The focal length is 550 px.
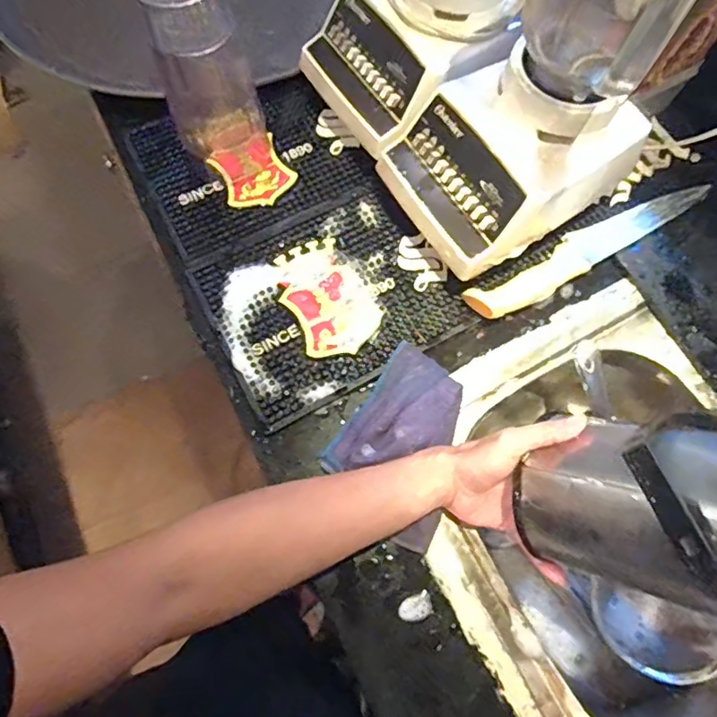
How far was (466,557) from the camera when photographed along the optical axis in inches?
19.20

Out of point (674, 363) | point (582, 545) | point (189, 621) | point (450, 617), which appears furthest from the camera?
point (674, 363)

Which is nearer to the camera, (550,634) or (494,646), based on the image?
(494,646)

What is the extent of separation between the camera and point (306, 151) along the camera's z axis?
605 mm

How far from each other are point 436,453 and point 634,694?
32.9 cm

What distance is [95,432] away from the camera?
1620 millimetres

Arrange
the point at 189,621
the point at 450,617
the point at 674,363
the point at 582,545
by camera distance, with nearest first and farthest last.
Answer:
the point at 189,621 → the point at 582,545 → the point at 450,617 → the point at 674,363

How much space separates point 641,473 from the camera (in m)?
0.363

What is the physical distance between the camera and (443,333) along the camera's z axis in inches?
21.29

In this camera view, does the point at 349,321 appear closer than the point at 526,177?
No

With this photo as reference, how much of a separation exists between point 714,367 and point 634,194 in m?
0.206

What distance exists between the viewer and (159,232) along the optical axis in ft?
1.916

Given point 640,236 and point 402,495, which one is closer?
point 402,495

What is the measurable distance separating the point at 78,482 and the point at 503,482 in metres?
1.511

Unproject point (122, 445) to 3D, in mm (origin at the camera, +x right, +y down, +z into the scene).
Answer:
(-704, 257, 1677)

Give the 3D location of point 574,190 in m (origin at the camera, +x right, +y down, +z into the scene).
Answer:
(0.199, -0.156, 0.494)

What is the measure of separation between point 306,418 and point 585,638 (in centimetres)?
37.5

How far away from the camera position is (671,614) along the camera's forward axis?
590mm

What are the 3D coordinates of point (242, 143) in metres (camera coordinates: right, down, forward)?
(-0.127, -0.236, 0.591)

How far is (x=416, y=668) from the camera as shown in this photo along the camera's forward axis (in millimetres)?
461

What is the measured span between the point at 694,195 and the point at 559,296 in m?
0.204

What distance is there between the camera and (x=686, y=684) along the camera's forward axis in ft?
1.715

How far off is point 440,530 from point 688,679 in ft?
0.939
